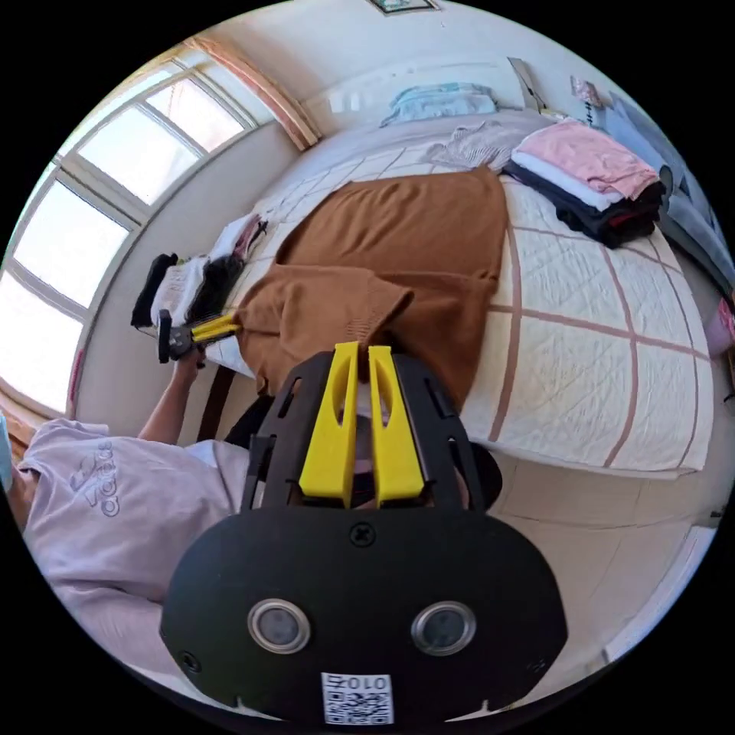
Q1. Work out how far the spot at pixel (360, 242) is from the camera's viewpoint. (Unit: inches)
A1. about 15.1 in

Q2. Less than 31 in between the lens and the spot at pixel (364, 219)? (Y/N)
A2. Y

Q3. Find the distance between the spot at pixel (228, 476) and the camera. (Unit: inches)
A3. about 12.5 in

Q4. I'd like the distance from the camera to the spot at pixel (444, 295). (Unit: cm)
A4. about 25.6 cm

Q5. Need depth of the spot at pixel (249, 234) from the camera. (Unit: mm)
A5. about 613 mm

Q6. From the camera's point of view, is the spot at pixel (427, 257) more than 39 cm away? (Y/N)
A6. N

